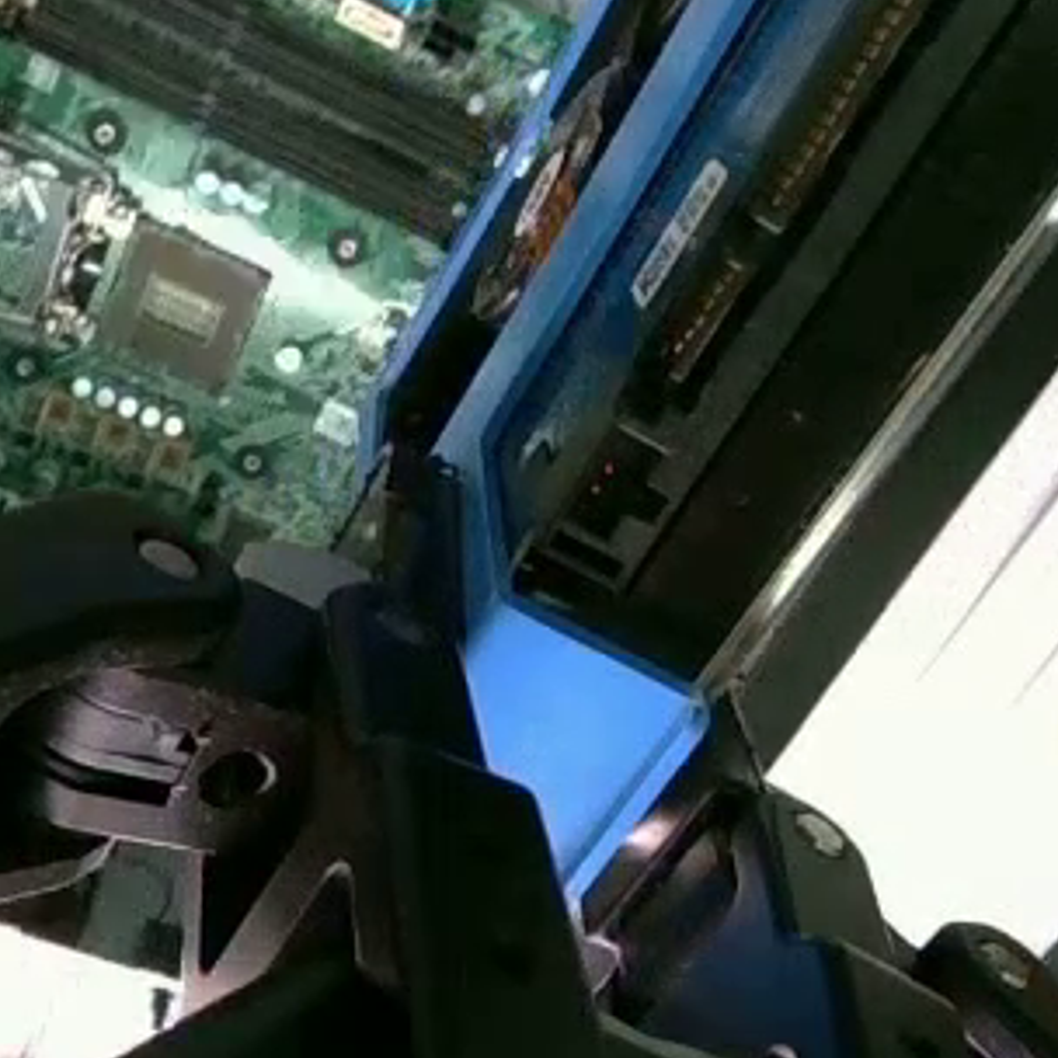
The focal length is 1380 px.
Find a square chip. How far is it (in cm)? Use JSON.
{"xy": [182, 308], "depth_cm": 41.2}
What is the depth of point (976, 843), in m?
0.559
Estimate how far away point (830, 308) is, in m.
0.119
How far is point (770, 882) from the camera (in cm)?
11.7
